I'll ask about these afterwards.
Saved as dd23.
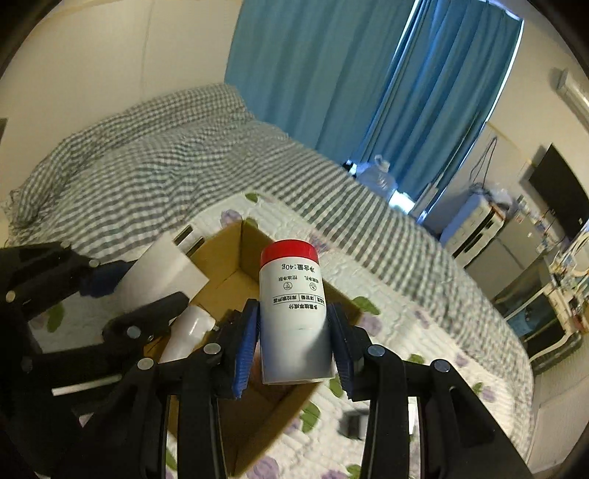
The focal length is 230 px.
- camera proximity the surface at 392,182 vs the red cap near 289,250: The red cap near 289,250
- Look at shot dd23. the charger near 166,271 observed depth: 12 centimetres
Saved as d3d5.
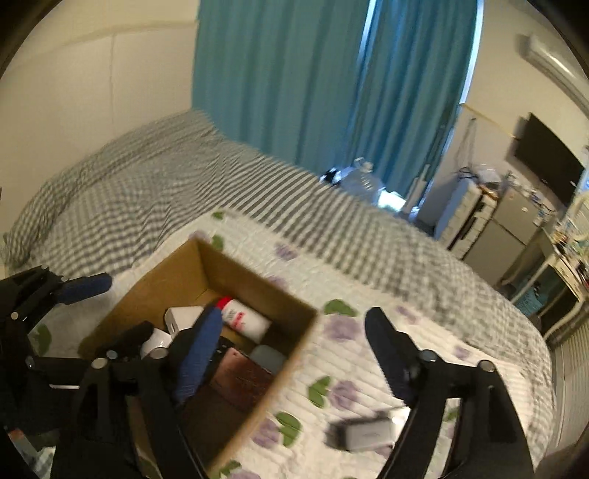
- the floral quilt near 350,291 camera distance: 34 centimetres
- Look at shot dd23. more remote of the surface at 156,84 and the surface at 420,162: The surface at 420,162
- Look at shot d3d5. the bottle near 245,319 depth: 27 centimetres
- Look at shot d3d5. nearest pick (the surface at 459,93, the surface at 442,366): The surface at 442,366
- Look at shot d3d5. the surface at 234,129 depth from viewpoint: 105 centimetres
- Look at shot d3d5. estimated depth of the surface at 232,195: 47 centimetres
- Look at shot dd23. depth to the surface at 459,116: 129 centimetres
